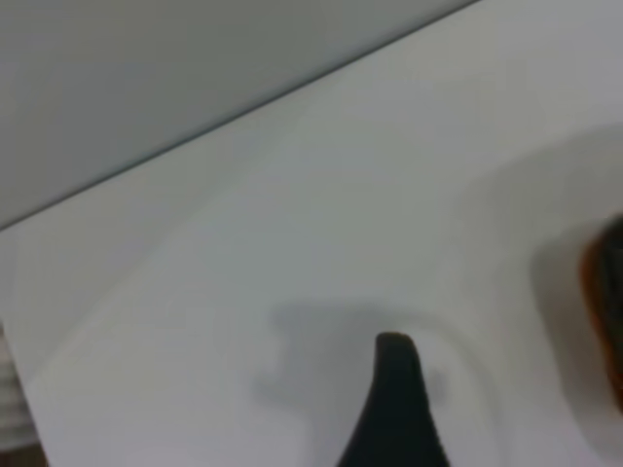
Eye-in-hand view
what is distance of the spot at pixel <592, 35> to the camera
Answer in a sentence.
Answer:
The z-distance from the camera to the spot at pixel <592, 35> is 58.1 centimeters.
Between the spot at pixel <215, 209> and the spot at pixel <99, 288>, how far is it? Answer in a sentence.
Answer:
The real-world distance between the spot at pixel <99, 288> and the spot at pixel <215, 209> is approximately 13.9 centimeters.
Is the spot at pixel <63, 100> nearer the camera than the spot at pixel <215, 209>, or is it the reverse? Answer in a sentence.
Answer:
Of the spot at pixel <63, 100> and the spot at pixel <215, 209>, the camera is closer to the spot at pixel <63, 100>.
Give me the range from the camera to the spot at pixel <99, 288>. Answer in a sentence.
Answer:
The camera depth at the spot at pixel <99, 288> is 59.8 centimeters.
